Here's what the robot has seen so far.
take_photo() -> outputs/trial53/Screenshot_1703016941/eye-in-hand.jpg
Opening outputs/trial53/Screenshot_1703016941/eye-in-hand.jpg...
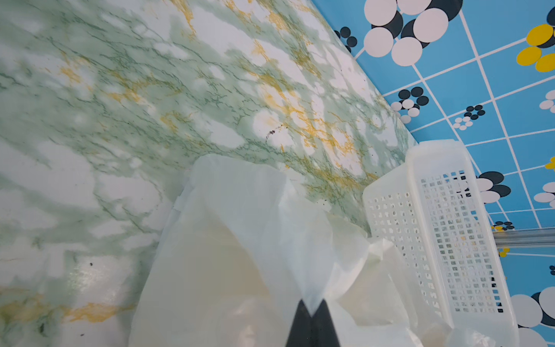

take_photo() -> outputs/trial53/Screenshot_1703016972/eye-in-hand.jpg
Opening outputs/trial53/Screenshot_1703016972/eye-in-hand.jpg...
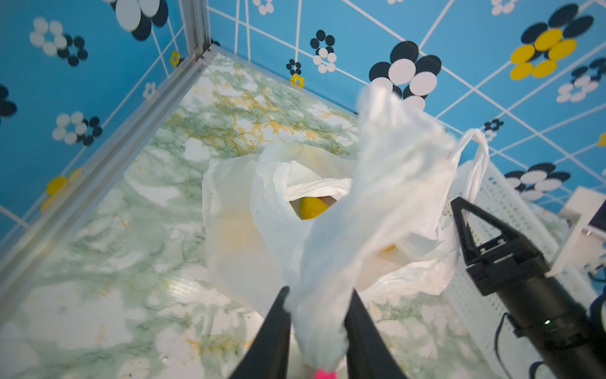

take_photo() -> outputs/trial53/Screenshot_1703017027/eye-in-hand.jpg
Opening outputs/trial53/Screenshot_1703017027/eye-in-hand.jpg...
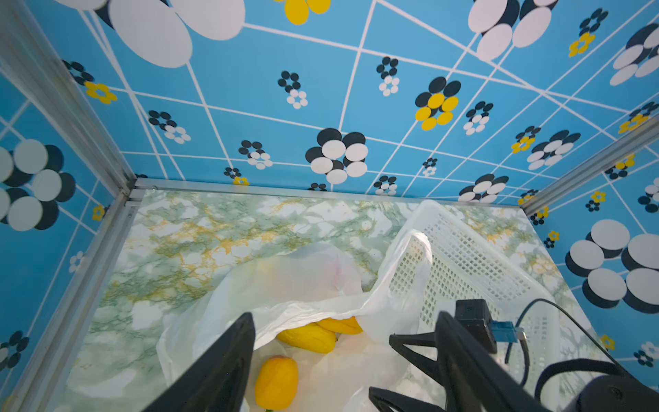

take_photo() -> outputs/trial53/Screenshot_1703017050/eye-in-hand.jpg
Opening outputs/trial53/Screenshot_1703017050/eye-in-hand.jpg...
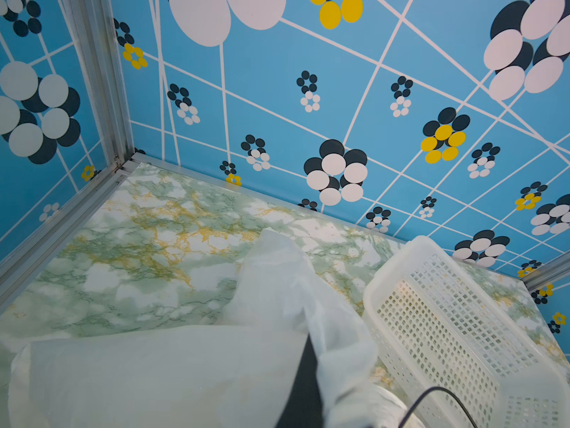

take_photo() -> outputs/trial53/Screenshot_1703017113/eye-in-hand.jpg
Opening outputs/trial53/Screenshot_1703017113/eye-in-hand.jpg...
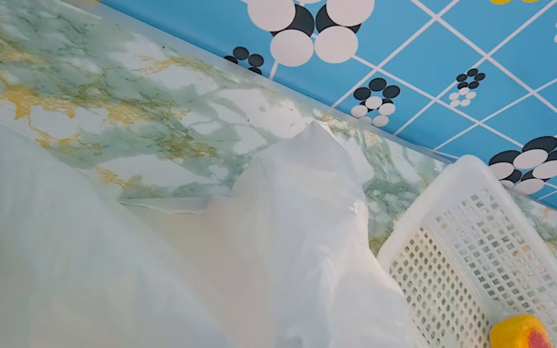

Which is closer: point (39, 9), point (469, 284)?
The closer one is point (39, 9).
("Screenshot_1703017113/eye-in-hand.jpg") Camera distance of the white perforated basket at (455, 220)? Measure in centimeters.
Its depth is about 52 cm.
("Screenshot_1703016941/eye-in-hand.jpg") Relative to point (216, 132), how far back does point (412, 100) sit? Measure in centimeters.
Approximately 25 cm.
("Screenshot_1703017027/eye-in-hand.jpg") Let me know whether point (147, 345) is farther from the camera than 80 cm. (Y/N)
N.
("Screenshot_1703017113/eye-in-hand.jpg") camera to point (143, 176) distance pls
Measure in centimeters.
Maybe 39 cm.
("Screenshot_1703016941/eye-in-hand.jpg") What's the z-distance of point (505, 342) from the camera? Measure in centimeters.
Its depth is about 40 cm.
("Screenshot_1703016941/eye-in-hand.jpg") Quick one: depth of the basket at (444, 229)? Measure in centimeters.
Close to 48 cm.
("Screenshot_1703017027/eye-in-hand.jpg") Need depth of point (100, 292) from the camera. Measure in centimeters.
It's 39 cm away.
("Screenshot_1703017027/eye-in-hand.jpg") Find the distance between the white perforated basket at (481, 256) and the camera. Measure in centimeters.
It's about 54 cm away.
